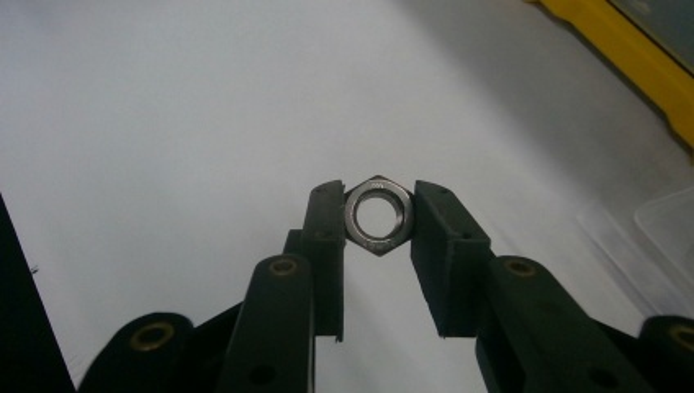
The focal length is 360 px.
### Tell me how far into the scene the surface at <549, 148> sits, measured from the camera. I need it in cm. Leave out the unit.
19.9

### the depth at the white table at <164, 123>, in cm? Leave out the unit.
19.3

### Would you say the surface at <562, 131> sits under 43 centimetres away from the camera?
Yes.

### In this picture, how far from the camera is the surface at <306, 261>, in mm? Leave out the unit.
74

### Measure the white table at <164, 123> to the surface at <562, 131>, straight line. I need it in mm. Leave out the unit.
223

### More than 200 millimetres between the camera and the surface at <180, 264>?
No.

